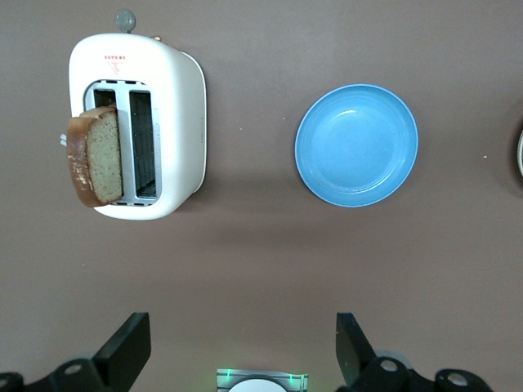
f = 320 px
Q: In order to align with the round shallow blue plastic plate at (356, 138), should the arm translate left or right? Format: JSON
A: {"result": "right"}
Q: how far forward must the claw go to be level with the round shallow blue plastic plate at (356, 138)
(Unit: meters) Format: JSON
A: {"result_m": 0.372}
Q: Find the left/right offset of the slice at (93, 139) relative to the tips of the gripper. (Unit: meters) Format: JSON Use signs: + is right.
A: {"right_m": -0.166}
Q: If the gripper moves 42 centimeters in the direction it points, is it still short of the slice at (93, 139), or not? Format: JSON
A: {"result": false}
